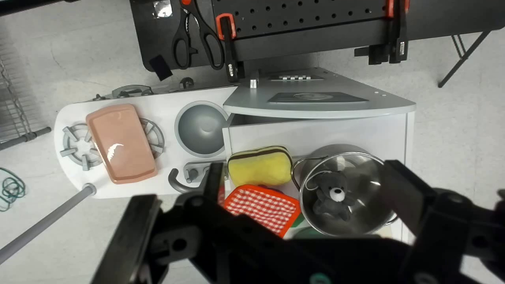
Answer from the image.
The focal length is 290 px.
| the pot at column 367, row 197 ↔ the black tabletop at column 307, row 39 distance (cm) | 26.9 |
| the pink tray size along longest axis (cm) | 22.9 |
| the grey basin vs the clamp nearer camera | clamp |
| the pot camera range (cm) | 39.5 |
| the yellow block vs the black tabletop closest | yellow block |
